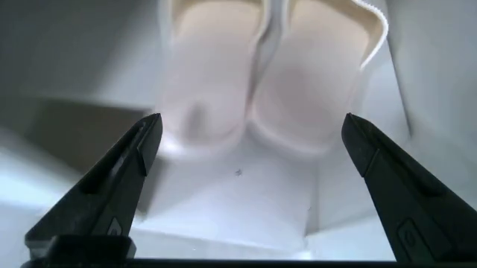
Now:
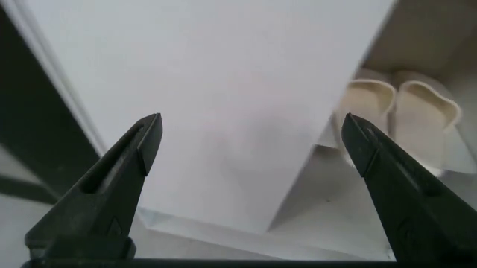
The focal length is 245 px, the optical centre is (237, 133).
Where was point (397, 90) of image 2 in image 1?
out of view
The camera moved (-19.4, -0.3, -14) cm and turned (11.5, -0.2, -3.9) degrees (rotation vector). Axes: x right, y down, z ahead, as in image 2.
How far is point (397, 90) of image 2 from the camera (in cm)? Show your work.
In image 1: out of view, so can't triangulate
Estimated depth ≈ 37.4 cm
